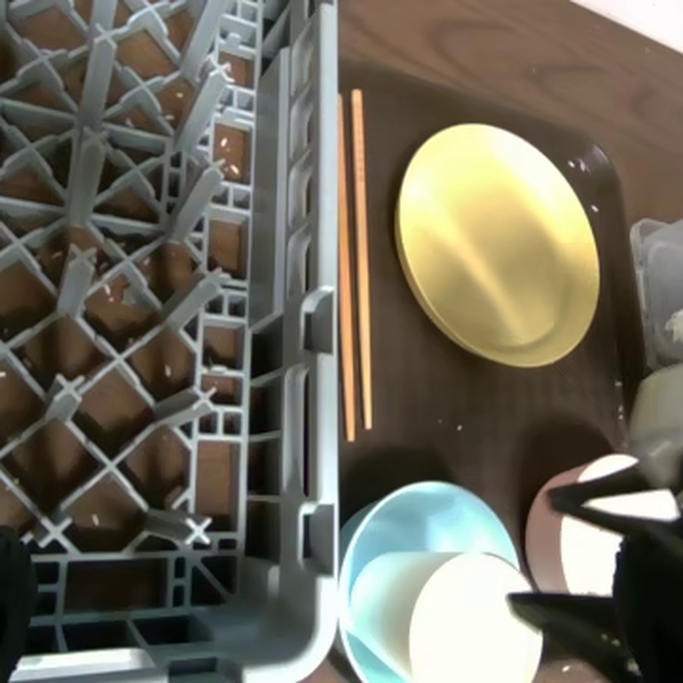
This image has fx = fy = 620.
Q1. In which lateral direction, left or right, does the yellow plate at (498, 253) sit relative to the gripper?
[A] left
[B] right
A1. B

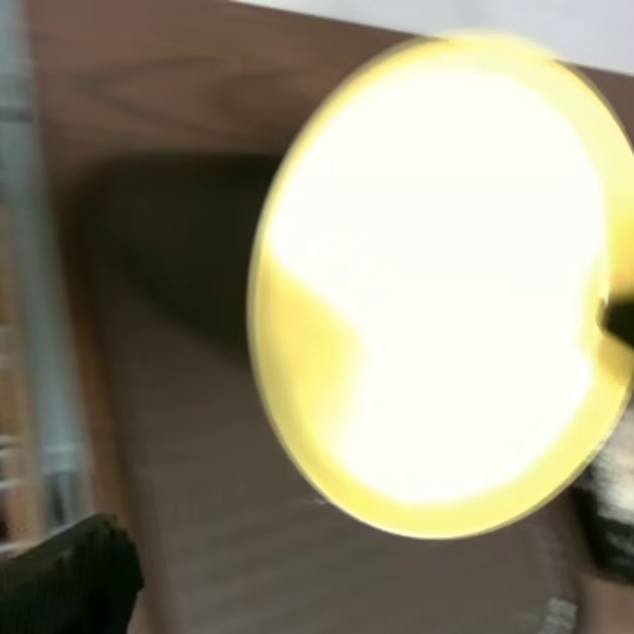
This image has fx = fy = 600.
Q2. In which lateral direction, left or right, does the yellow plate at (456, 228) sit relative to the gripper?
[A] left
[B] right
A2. B

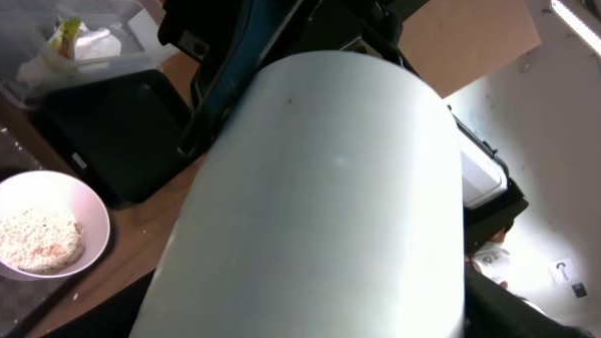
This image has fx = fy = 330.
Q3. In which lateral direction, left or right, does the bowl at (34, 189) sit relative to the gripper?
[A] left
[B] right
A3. A

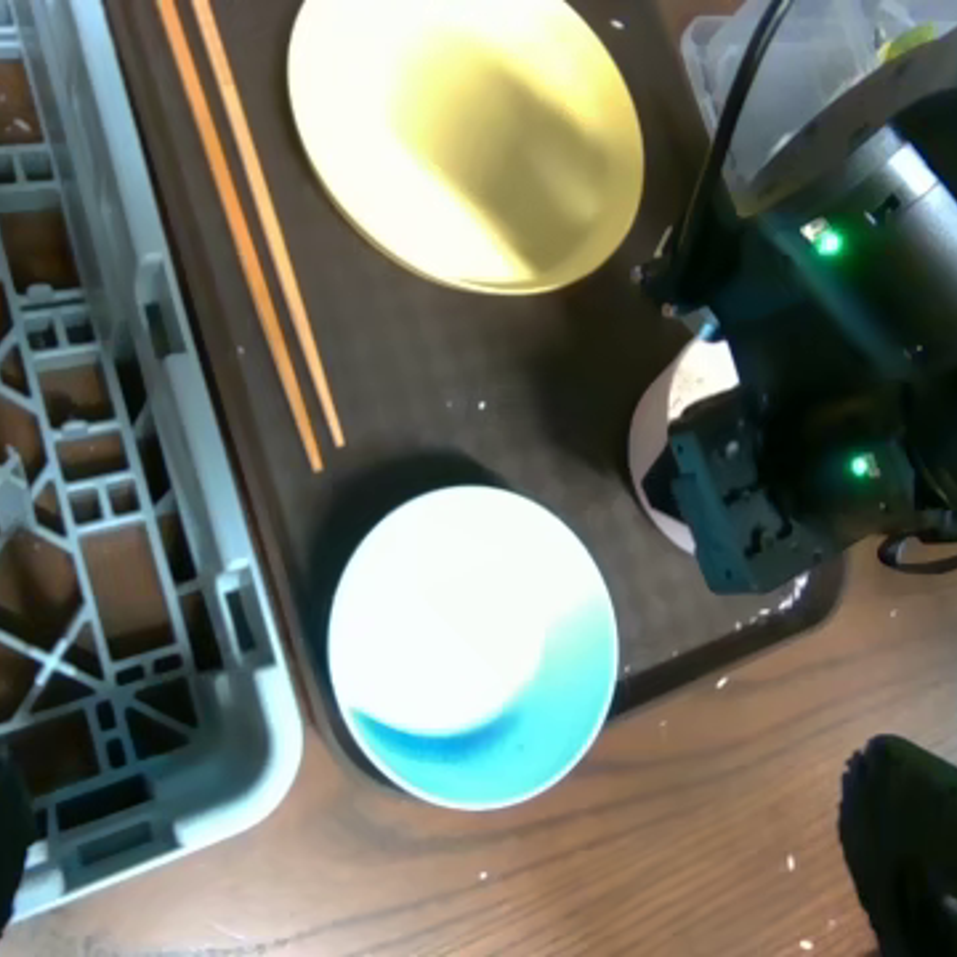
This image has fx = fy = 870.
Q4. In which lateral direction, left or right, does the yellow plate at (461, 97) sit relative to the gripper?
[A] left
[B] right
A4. B

